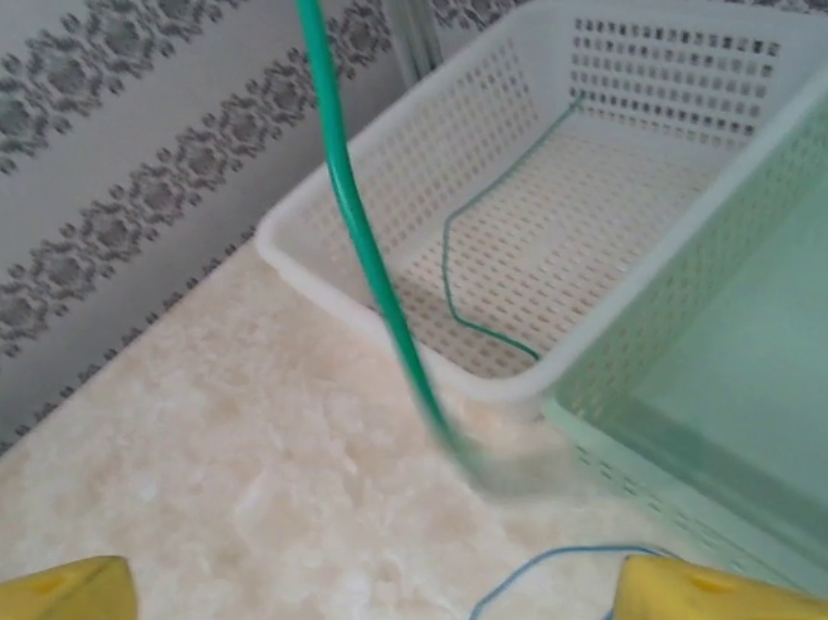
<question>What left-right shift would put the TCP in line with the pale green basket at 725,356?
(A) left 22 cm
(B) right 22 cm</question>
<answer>(B) right 22 cm</answer>
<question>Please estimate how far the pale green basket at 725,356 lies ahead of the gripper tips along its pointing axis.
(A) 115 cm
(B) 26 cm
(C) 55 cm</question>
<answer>(B) 26 cm</answer>
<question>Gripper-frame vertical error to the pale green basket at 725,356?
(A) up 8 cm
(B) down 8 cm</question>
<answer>(B) down 8 cm</answer>
